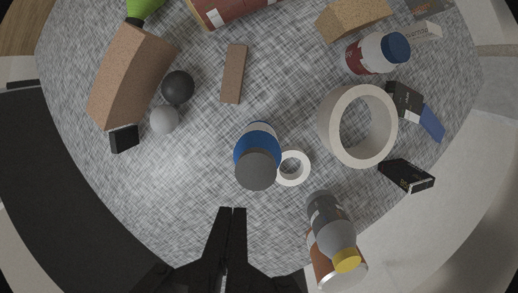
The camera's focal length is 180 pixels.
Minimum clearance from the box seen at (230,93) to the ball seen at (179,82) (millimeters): 33 mm
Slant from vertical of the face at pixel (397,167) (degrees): 0 deg
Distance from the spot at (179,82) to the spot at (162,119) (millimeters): 49 mm
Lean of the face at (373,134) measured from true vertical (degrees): 0 deg
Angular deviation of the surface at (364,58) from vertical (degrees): 1 deg
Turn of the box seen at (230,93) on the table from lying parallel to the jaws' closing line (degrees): 84 deg
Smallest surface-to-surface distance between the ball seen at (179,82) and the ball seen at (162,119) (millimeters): 5 mm
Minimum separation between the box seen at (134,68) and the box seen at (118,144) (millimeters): 11 mm
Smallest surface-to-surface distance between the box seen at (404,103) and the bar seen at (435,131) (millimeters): 14 mm
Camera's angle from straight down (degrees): 16 deg
